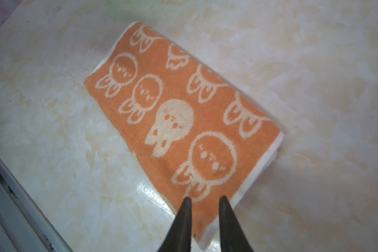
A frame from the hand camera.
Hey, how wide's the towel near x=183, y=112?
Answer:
About 0.127 m
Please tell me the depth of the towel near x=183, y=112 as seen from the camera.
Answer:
About 0.168 m
